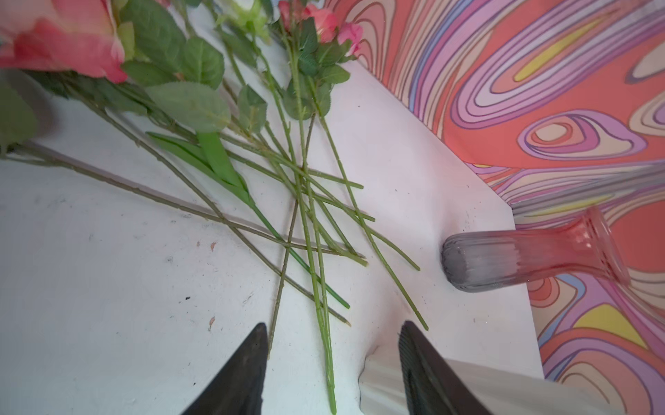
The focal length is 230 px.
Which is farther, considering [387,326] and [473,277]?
[473,277]

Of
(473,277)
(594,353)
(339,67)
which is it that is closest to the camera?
(339,67)

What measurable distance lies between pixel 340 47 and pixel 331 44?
0.02 metres

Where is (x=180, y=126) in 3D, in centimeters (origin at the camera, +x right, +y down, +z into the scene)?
(-15.2, -7.1, 22.8)

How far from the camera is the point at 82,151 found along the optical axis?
187mm

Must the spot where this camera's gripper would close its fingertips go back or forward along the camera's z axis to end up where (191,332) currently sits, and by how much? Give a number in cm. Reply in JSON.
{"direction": "forward", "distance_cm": 10.2}

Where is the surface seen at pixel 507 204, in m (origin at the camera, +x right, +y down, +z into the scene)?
(0.561, 0.003, 0.756)

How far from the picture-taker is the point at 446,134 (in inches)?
24.52

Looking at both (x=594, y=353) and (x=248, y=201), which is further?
(x=594, y=353)

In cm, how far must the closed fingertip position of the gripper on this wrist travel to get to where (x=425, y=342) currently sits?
3.5

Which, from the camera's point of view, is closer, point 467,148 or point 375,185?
point 375,185

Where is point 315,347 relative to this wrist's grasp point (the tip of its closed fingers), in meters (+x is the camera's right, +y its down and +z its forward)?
(-0.020, 0.096, 0.160)

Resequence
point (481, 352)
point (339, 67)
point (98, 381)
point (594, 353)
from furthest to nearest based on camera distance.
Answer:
point (594, 353) → point (481, 352) → point (339, 67) → point (98, 381)

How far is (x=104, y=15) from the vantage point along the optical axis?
153 mm

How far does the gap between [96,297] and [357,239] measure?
0.27m

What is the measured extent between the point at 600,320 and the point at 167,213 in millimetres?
915

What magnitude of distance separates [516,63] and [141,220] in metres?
0.65

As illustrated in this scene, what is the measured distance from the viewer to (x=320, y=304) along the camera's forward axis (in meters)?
0.27

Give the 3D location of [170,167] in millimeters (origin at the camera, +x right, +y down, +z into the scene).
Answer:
(-154, -32, 218)

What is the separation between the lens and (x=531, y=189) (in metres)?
0.74

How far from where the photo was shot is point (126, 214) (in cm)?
19.2

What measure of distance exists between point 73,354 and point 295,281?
169mm

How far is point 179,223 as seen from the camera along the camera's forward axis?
212 mm

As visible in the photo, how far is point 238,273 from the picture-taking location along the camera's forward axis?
0.23 metres

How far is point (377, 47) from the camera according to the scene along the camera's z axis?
0.48 meters

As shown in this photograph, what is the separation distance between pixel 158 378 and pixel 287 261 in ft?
0.44

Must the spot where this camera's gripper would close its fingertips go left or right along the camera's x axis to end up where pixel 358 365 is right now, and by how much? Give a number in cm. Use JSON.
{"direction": "right", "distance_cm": 3.0}
